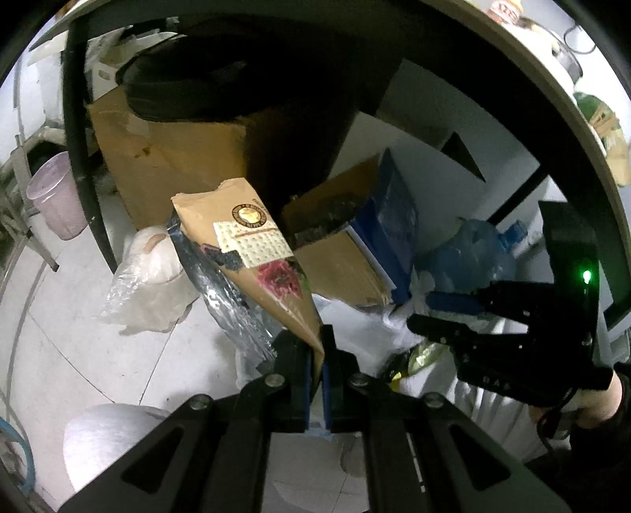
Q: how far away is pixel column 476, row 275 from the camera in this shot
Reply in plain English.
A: Maybe 59.0 centimeters.
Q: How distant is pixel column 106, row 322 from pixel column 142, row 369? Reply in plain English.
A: My estimate is 19.5 centimeters.
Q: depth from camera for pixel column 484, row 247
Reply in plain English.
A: Pixel column 484, row 247 sits about 57.5 centimeters away.
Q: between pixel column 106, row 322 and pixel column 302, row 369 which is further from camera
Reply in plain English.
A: The more distant is pixel column 106, row 322.
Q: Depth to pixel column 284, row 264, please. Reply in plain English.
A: Looks like 10.4 centimeters.
